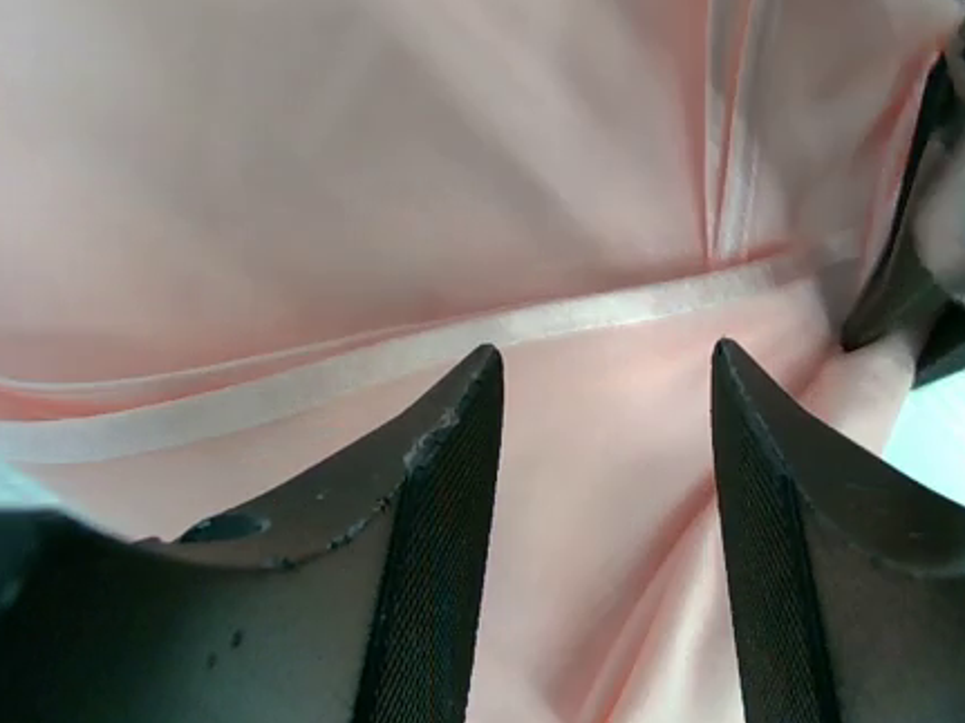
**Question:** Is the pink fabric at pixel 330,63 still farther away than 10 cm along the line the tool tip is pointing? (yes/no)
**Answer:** no

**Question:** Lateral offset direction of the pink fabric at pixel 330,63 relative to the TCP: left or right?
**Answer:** left

